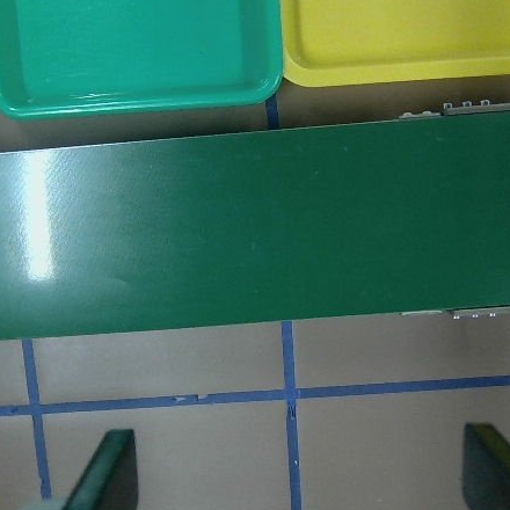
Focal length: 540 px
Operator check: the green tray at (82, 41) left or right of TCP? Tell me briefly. To reach the green tray at (82, 41), the hand has to go left.
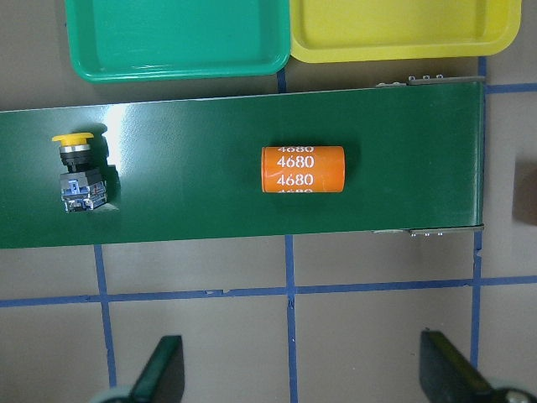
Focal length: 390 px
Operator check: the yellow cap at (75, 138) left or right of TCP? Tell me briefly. To reach the yellow cap at (75, 138), the hand has to go left.
